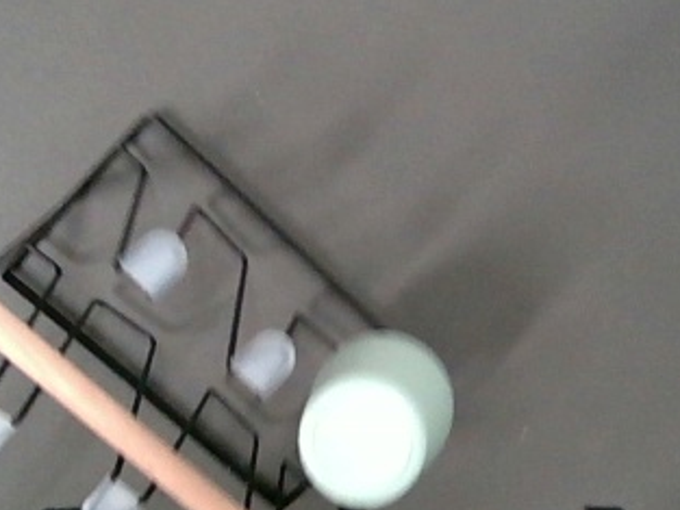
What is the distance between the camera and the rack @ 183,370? 20.2 in
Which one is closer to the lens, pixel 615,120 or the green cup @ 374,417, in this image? The green cup @ 374,417
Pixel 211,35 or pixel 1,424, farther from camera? Pixel 211,35
